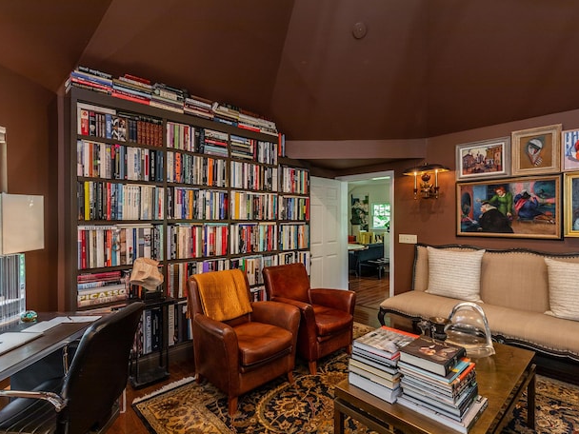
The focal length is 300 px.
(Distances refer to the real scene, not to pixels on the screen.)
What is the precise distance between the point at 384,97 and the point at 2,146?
3.49 meters

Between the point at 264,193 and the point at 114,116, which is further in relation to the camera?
the point at 264,193

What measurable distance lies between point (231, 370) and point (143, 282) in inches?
39.0

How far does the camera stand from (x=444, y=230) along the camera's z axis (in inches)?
146

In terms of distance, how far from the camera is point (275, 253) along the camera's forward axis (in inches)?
146

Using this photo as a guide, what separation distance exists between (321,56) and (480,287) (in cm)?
299

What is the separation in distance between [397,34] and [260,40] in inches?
52.2

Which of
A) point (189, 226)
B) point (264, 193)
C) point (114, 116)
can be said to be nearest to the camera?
point (114, 116)

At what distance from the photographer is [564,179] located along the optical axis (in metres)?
2.87

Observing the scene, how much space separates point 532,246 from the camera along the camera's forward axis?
309 cm

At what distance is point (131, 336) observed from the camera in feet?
4.93

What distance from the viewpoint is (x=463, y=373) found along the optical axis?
133 cm

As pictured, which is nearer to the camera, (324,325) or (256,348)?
(256,348)

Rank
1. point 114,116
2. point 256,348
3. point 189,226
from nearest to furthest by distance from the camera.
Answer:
point 256,348 → point 114,116 → point 189,226

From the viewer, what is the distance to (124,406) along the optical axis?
2.03 meters

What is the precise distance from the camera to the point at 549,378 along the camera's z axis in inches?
102

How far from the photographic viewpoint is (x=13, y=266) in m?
1.73

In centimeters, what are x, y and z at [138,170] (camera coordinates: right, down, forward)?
(-133, -41, 259)

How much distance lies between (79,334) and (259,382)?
122 centimetres

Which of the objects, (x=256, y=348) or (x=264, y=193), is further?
(x=264, y=193)

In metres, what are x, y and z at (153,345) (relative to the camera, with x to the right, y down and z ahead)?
(-1.23, 1.17, 2.65)

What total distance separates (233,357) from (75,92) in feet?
7.53

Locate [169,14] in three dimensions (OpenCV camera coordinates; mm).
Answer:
(-961, -1611, 2369)
